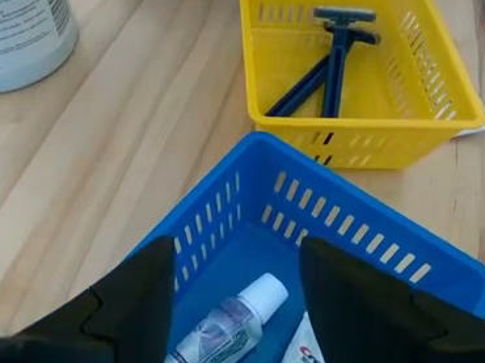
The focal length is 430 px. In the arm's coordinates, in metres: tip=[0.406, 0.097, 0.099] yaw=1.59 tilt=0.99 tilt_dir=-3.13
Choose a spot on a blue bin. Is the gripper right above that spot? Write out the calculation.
Blue bin: pixel (269, 199)
Where the gripper would land: (223, 347)
Error right in the picture: about 0.024 m
Error up in the picture: about 0.070 m
Picture right, in the arm's axes = (cos(yaw), sin(yaw)) = (cos(1.59), sin(1.59)) = (-0.019, 1.000)
Picture up, in the arm's axes = (-sin(yaw), cos(yaw)) = (-1.000, -0.019)
Move = error right * picture right + error up * picture up = 0.024 * (-0.019, 1.000) + 0.070 * (-1.000, -0.019) = (-0.070, 0.023) m
Goal = tip + move = (0.406, 0.097) + (-0.070, 0.023) = (0.336, 0.120) m
Distance to move = sqrt((-0.070)^2 + 0.023^2) = 0.074 m
Lined up (within 0.02 m)? 0.074 >= 0.02, so no
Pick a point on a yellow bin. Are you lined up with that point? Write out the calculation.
Yellow bin: pixel (409, 97)
Where the gripper would land: (223, 347)
Error right in the picture: about 0.117 m
Error up in the picture: about 0.145 m
Picture right, in the arm's axes = (cos(yaw), sin(yaw)) = (cos(1.59), sin(1.59)) = (-0.019, 1.000)
Picture up, in the arm's axes = (-sin(yaw), cos(yaw)) = (-1.000, -0.019)
Move = error right * picture right + error up * picture up = 0.117 * (-0.019, 1.000) + 0.145 * (-1.000, -0.019) = (-0.147, 0.114) m
Goal = tip + move = (0.406, 0.097) + (-0.147, 0.114) = (0.259, 0.211) m
Distance to move = sqrt((-0.147)^2 + 0.114^2) = 0.186 m
Lined up (within 0.02 m)? 0.186 >= 0.02, so no
